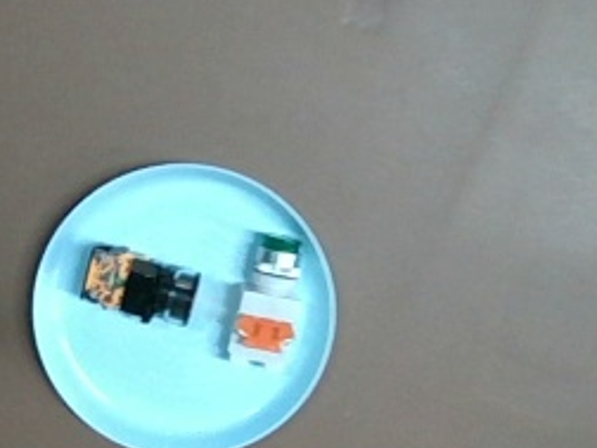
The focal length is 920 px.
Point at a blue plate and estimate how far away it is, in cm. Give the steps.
Position in the image: (155, 385)
Endpoints: (34, 311), (335, 311)
Apparent size = 335 − 34 = 301 px
True size ≈ 18.6 cm
Distance from the camera = focal length × true size / apparent size = 920 × 18.6 / 301 = 56.9 cm
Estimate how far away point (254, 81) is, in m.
0.552
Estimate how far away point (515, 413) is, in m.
0.596
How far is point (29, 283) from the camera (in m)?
0.577
